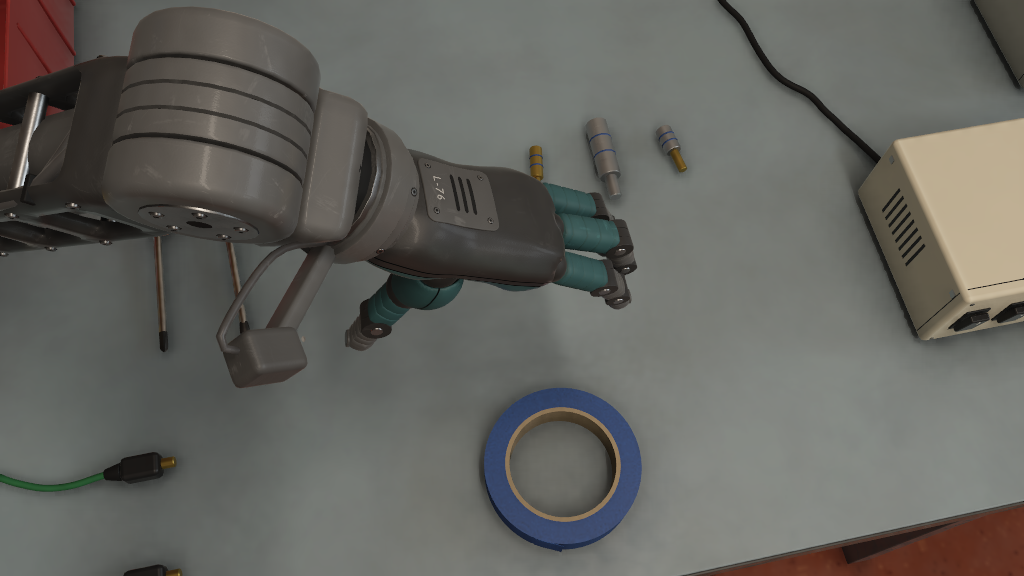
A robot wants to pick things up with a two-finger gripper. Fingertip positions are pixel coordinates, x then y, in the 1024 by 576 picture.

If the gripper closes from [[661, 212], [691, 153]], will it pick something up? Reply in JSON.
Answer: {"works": false, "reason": "slips"}

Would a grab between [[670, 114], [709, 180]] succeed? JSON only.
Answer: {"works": false, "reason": "misses"}

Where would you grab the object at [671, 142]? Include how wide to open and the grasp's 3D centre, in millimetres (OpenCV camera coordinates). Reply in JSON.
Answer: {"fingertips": [[653, 158], [689, 146]], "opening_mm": 34, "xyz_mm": [137, -117, 774]}

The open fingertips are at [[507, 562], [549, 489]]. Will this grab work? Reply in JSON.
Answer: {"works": true}

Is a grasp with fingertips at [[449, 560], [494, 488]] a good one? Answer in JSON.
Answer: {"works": false, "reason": "finger_hits_object"}

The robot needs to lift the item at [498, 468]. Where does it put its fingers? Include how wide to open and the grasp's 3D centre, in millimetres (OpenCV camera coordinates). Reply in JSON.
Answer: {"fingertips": [[595, 481], [649, 497]], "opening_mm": 41, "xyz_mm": [80, 146, 648]}

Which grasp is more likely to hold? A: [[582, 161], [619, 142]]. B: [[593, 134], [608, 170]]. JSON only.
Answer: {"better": "A", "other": "too_narrow"}

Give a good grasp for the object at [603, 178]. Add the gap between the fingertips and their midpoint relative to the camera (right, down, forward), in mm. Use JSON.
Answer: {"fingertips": [[581, 166], [626, 159]], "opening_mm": 39, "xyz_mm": [79, -107, 767]}

